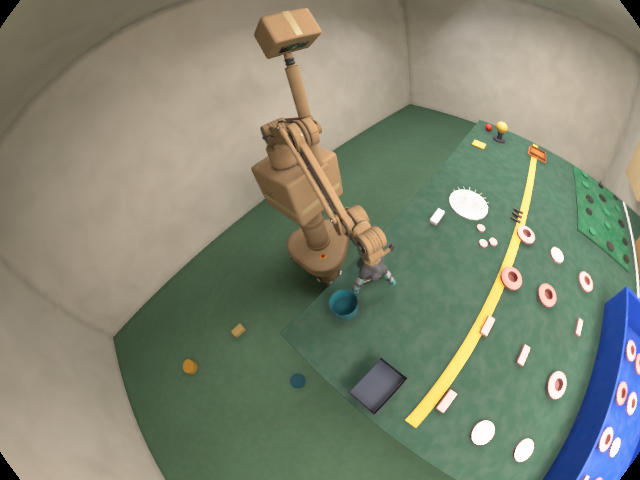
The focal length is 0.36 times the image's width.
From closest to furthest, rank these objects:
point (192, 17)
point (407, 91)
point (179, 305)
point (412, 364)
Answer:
1. point (412, 364)
2. point (192, 17)
3. point (179, 305)
4. point (407, 91)

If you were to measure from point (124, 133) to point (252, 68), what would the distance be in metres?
1.256

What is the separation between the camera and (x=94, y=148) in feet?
3.484

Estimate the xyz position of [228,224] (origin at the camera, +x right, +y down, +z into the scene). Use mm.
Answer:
(-1003, -170, 2399)

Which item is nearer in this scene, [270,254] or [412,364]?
[412,364]

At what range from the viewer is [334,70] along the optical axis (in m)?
2.252

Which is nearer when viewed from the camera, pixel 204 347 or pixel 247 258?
pixel 204 347

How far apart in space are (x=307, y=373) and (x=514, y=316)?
1255 millimetres

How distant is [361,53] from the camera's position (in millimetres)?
2335

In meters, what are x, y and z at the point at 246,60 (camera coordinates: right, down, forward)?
(-0.663, -1.619, 1.574)

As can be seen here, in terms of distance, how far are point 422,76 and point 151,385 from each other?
5.554 metres

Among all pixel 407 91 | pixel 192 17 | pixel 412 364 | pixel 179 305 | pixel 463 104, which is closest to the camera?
pixel 412 364

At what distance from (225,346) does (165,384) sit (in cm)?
74.0

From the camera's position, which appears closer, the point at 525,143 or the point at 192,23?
the point at 192,23

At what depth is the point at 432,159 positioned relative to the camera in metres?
2.467

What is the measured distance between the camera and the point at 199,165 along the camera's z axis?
1.842 m

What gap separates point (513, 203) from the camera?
952 millimetres

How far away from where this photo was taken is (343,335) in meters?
0.777

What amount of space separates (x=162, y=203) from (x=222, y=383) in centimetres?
160.4

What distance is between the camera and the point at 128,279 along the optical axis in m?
1.748

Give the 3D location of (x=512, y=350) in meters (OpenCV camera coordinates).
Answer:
(0.702, 0.403, 0.567)

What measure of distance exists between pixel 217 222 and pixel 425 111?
3776mm

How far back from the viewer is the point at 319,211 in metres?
1.244
